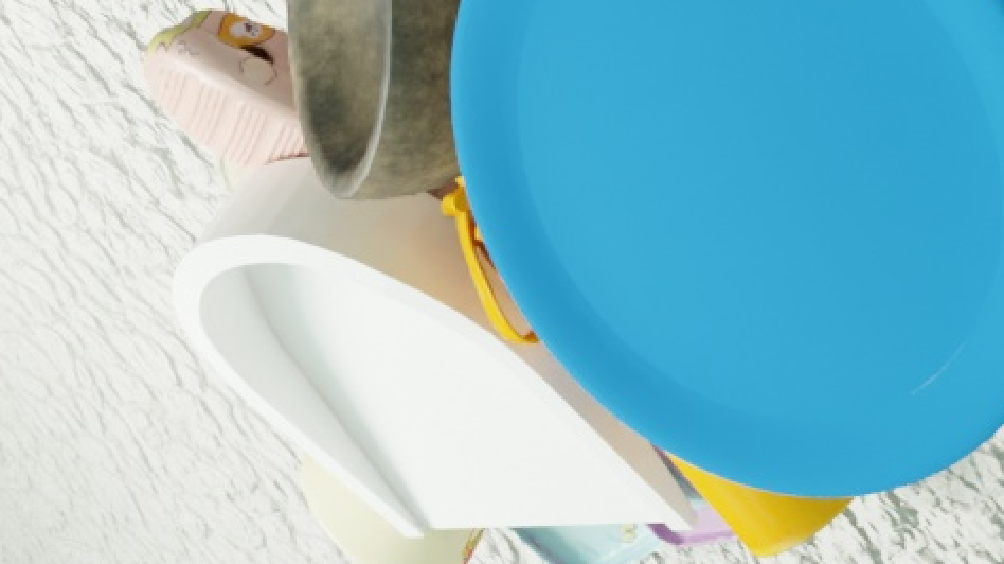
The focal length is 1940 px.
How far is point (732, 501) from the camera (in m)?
0.824
